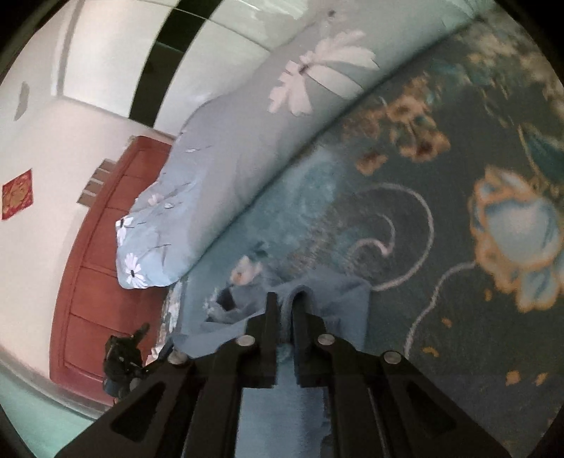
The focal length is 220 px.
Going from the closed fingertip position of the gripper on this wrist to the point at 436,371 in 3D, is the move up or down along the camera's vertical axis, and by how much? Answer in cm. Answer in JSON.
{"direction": "down", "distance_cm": 3.4}

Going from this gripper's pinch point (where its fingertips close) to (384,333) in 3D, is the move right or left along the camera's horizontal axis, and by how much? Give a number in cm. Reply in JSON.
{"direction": "right", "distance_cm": 6.4}

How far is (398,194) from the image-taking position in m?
0.142

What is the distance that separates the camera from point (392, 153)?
0.156 metres

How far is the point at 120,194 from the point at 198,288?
3.359 ft

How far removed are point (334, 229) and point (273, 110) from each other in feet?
0.686

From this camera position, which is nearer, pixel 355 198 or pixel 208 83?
pixel 355 198

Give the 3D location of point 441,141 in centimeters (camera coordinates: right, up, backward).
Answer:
(12.0, 7.6, -11.6)

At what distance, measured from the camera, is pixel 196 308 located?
1.566 ft

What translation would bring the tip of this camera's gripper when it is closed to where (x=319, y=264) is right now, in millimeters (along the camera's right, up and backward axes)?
(33, 17, -62)

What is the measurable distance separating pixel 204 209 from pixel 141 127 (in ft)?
5.553

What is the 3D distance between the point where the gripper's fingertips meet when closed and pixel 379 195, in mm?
111

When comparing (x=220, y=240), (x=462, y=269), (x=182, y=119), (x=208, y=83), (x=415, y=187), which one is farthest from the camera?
(x=182, y=119)

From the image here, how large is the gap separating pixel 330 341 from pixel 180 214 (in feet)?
2.478

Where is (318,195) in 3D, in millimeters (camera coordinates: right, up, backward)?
(40, 50, -225)

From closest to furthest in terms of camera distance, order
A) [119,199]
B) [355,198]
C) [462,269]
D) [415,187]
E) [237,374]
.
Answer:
[237,374]
[462,269]
[415,187]
[355,198]
[119,199]

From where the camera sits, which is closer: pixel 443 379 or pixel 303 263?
pixel 443 379

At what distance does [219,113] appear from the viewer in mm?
949

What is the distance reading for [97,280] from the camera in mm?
787

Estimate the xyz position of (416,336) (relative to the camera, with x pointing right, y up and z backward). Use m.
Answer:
(0.079, -0.055, -0.100)

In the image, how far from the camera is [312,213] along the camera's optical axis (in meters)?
0.224

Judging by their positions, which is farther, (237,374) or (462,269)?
(462,269)

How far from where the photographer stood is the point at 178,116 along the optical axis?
1391mm

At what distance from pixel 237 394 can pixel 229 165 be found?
382 millimetres

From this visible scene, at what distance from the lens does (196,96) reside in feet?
4.098

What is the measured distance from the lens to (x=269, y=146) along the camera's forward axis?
28.6 centimetres

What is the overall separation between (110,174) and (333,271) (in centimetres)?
152.9
